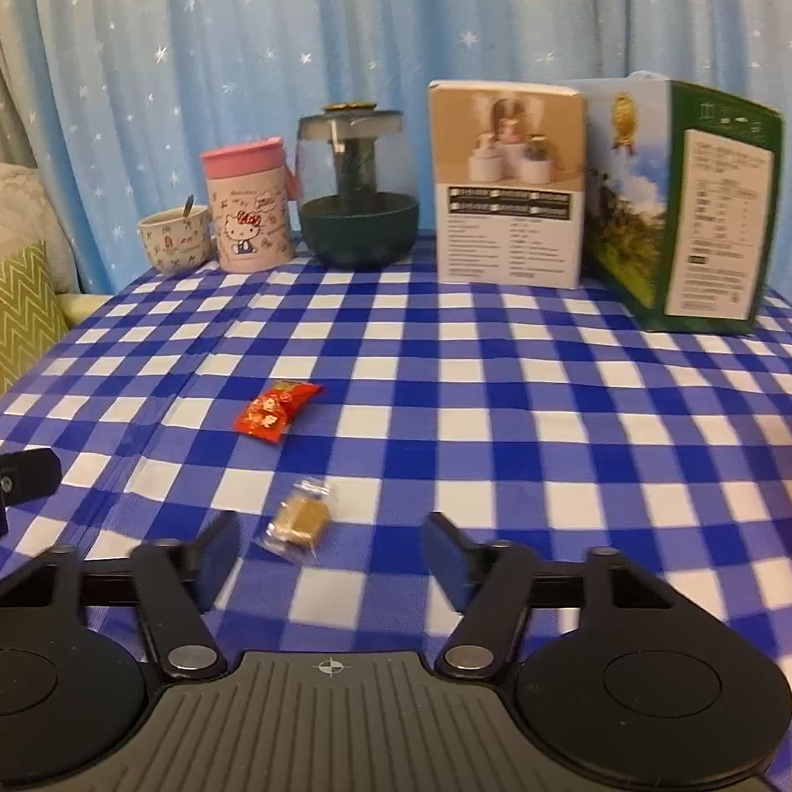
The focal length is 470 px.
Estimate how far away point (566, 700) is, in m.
0.045
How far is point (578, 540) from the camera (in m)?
0.186
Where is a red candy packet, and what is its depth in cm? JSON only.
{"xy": [269, 414], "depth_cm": 25.9}
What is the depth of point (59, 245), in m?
1.014
